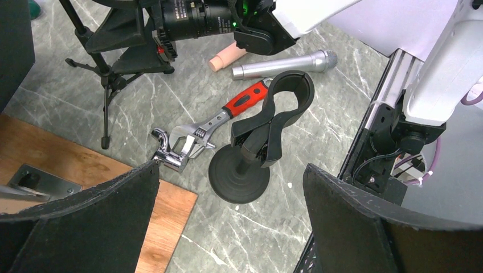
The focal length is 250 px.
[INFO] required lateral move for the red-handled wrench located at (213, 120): left
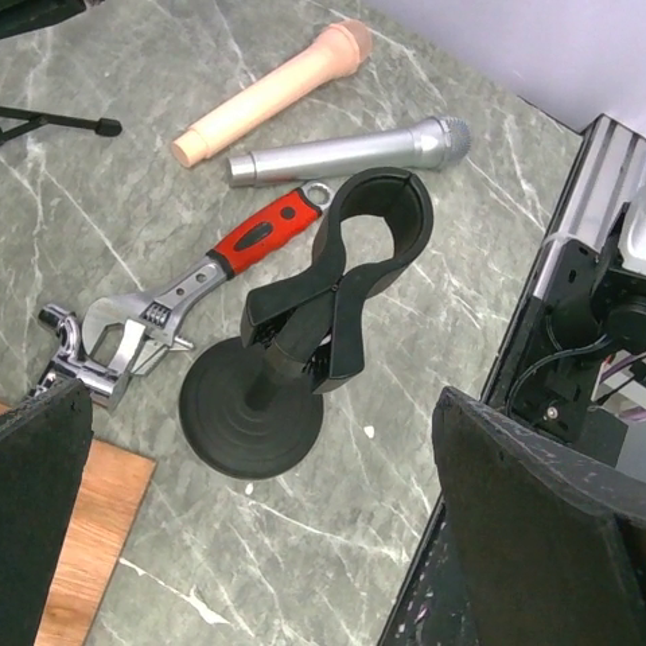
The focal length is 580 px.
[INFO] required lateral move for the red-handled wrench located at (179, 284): left
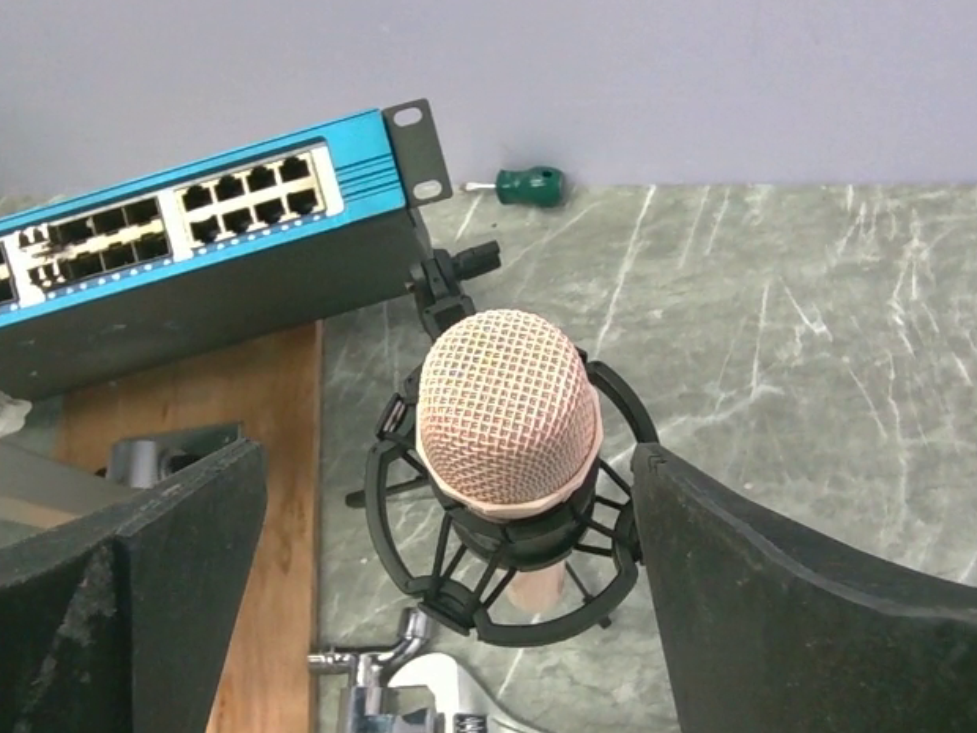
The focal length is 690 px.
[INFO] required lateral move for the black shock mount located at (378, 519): left
